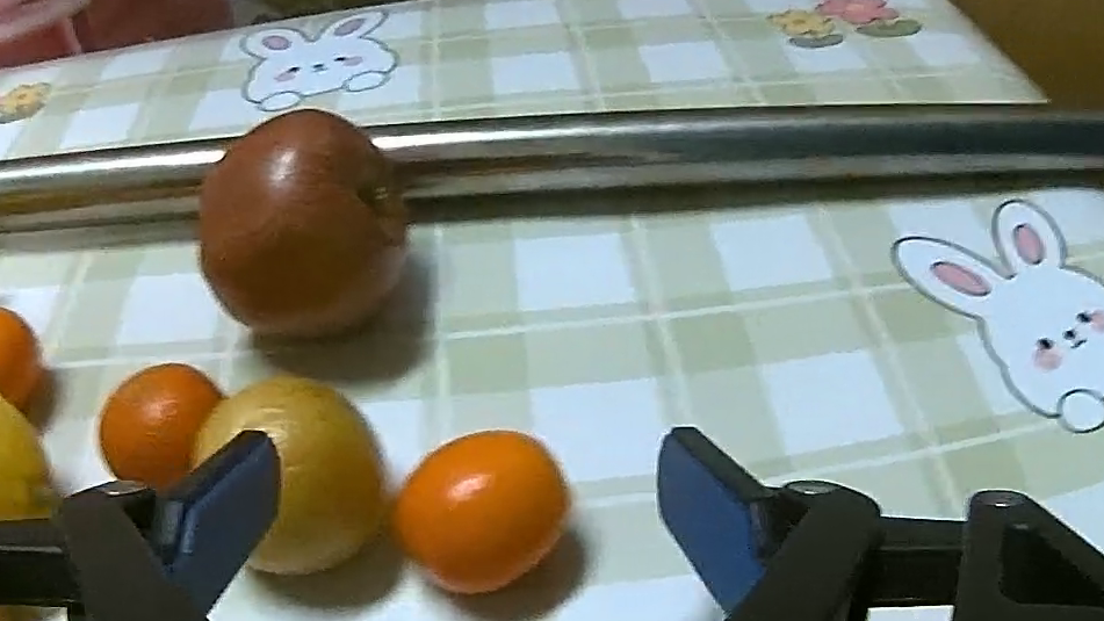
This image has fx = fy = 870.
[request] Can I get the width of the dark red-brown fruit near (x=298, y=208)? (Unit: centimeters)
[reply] about 5.9cm
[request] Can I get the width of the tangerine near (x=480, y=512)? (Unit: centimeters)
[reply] about 3.8cm
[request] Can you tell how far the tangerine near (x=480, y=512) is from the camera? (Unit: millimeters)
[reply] about 177mm
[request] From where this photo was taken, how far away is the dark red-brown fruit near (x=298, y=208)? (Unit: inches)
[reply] about 8.8in
